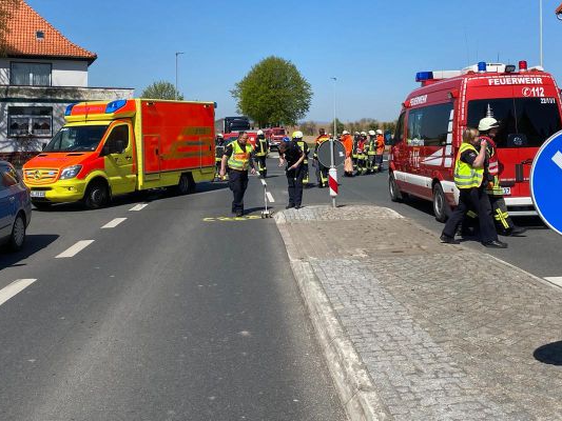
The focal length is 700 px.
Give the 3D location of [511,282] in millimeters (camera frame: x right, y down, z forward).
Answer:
(2347, 735, 7155)

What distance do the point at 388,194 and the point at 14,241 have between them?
11713mm

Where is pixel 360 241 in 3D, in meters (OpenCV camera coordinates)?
(1.18, 0.47, 10.48)

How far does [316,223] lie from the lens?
42.3 ft

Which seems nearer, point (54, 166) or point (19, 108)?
point (54, 166)

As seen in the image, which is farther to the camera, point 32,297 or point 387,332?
point 32,297

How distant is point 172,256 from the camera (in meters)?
9.88

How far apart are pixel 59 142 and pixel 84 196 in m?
2.05

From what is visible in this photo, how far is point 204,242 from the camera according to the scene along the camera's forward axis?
36.6ft

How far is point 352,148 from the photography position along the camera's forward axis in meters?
29.0

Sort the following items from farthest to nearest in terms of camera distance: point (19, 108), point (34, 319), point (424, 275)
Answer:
point (19, 108), point (424, 275), point (34, 319)

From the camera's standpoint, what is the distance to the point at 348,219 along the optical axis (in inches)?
522

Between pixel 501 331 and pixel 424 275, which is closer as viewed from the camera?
pixel 501 331

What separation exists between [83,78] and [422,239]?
3928cm

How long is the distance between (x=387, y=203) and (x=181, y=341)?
39.2 feet

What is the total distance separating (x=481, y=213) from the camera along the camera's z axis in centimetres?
1015

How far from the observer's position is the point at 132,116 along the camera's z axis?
18.1 metres

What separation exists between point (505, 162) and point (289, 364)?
25.7ft

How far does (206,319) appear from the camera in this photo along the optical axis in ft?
20.7

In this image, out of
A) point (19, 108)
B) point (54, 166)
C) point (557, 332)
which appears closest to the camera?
point (557, 332)

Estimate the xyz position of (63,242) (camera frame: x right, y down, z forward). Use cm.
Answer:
(-360, 53, 1144)

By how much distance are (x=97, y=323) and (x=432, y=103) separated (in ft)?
30.3

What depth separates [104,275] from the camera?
851 cm
